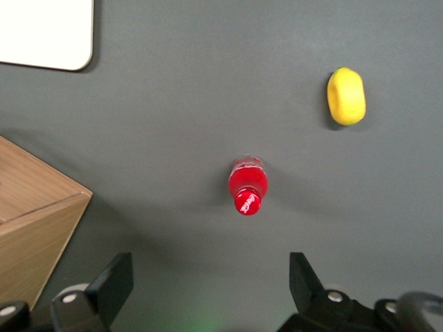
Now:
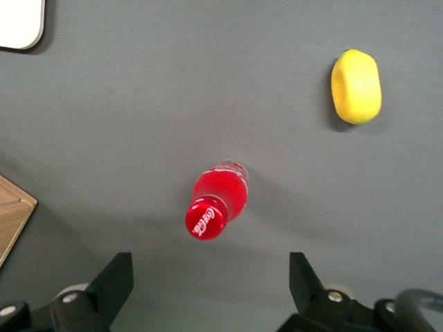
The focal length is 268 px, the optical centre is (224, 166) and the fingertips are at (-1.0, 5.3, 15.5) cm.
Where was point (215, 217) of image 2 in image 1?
[255, 200]
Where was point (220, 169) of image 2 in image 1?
[248, 166]
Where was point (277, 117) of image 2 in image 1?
[285, 120]
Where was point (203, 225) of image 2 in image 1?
[247, 206]
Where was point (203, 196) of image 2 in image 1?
[244, 187]
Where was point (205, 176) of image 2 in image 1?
[239, 171]
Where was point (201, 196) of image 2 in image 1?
[243, 187]
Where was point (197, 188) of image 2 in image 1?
[234, 180]
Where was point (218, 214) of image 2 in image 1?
[256, 198]
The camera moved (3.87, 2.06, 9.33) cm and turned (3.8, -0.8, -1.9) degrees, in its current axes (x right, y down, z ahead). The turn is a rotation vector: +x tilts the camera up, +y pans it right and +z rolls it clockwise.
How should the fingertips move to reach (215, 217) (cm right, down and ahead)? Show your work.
Match in image 1: (255, 200)
Lens distortion: small
Corrected for the turn = (255, 200) rotated by (-3.8, 0.8, 1.9) degrees = (258, 219)
Disparity in x = 258 - 215 = 43 px
Pixels from centre = 258 - 224 = 34 px
Depth = (focal length * move right - pixels from centre * move ahead) / disparity = (268 * 3.87 - 34 * 9.33) / 43 = (1037.16 - 317.22) / 43 = 719.94 / 43 = 16.7 cm
Right of the camera = (x - centre x) * depth / focal length = (215 - 224) * 16.7 / 268 = -0.6 cm
Down from the camera = (y - centre y) * depth / focal length = (217 - 166) * 16.7 / 268 = 3.2 cm
Offset = (right, down, depth) - fingertips = (-0.6, 3.2, 16.7) - (-1.0, 5.3, 15.5) = (0.4, -2.1, 1.2) cm
Is that point where the fingertips would close? no
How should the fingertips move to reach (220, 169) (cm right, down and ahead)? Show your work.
Match in image 1: (248, 166)
Lens distortion: small
Corrected for the turn = (248, 166) rotated by (-3.8, 0.8, 1.9) degrees = (252, 185)
Disparity in x = 252 - 220 = 32 px
Pixels from centre = 252 - 224 = 28 px
Depth = (focal length * move right - pixels from centre * move ahead) / disparity = (268 * 3.87 - 28 * 9.33) / 32 = (1037.16 - 261.24) / 32 = 775.92 / 32 = 24.2 cm
Right of the camera = (x - centre x) * depth / focal length = (220 - 224) * 24.2 / 268 = -0.4 cm
Down from the camera = (y - centre y) * depth / focal length = (169 - 166) * 24.2 / 268 = 0.3 cm
Offset = (right, down, depth) - fingertips = (-0.4, 0.3, 24.2) - (-1.0, 5.3, 15.5) = (0.6, -5.0, 8.7) cm
Is that point where the fingertips would close? no
